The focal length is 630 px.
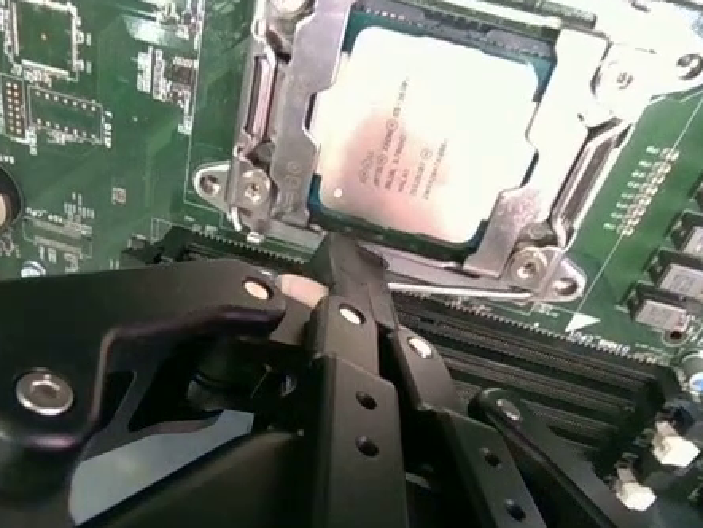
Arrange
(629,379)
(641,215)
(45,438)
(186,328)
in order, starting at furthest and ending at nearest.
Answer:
(629,379) → (641,215) → (186,328) → (45,438)

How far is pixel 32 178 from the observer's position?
0.565 ft

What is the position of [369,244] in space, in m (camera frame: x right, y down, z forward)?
(0.004, -0.005, 0.161)

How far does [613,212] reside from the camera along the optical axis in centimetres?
15.5

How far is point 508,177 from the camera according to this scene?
147 mm

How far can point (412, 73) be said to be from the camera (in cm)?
13.7

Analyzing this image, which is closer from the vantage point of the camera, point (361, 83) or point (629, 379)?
point (361, 83)

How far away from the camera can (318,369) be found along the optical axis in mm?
96

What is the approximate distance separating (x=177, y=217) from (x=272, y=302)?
0.245ft

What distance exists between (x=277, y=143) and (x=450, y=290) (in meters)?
0.06

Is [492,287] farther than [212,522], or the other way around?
[492,287]

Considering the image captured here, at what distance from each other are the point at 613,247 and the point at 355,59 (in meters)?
0.08

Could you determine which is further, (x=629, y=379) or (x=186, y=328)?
(x=629, y=379)

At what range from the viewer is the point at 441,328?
0.18m

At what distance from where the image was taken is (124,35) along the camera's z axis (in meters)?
0.15

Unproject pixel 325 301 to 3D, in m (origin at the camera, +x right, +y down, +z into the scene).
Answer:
(-0.005, 0.007, 0.120)

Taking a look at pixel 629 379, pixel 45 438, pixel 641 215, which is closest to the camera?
pixel 45 438

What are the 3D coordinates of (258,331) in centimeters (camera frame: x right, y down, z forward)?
(-1.6, 1.2, 10.6)

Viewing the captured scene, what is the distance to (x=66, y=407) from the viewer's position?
0.07 m

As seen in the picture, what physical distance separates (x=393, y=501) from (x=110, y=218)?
0.434 feet

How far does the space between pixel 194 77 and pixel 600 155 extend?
9.4 cm

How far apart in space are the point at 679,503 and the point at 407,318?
0.11 m

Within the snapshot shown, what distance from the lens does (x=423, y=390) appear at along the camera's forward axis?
4.33 inches
